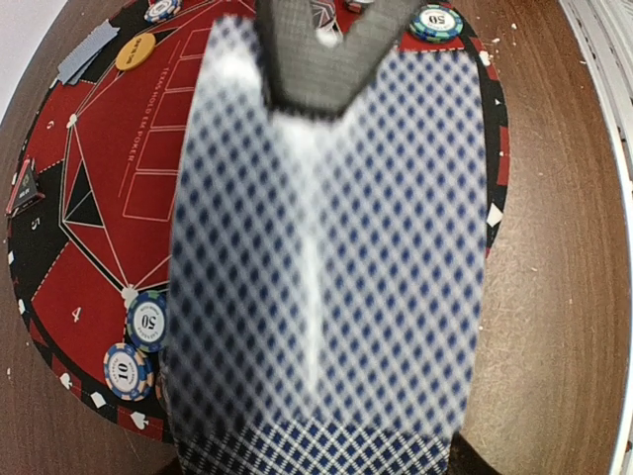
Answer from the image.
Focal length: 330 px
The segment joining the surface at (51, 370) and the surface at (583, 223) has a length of 423 mm.
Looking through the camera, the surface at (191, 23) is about 254 mm away.
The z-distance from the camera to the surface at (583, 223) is 176 mm.
